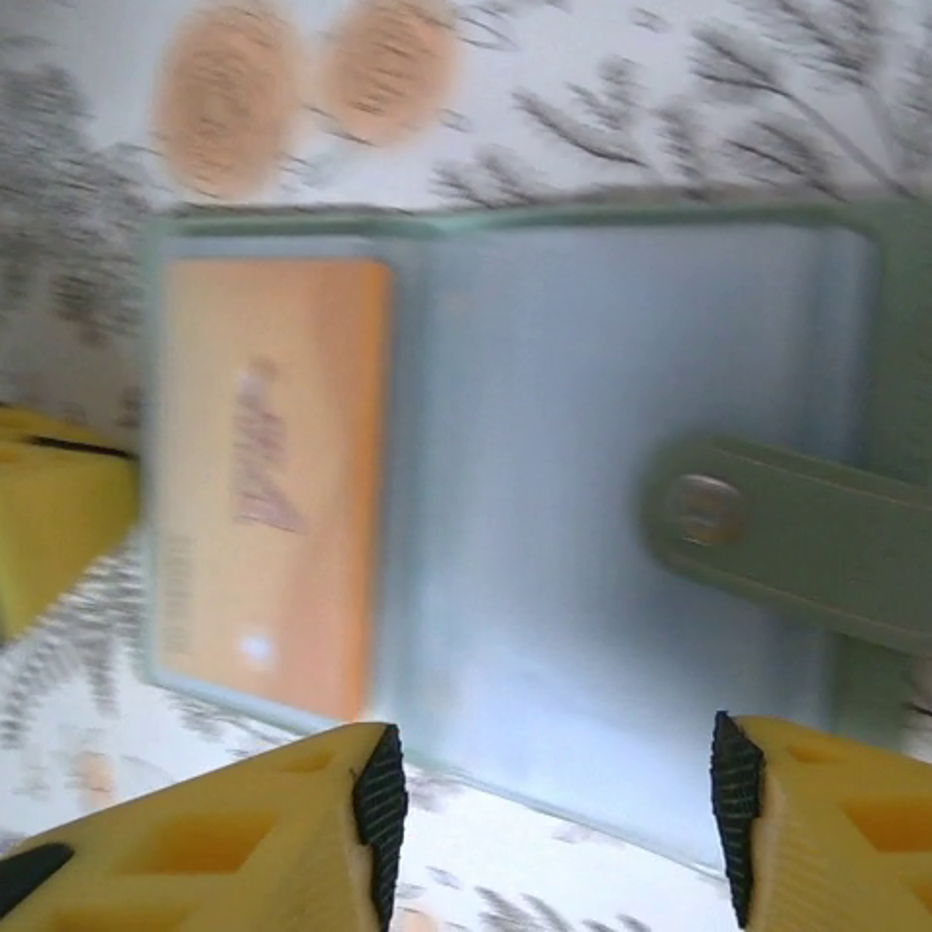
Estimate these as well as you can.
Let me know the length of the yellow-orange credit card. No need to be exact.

About 3 inches.

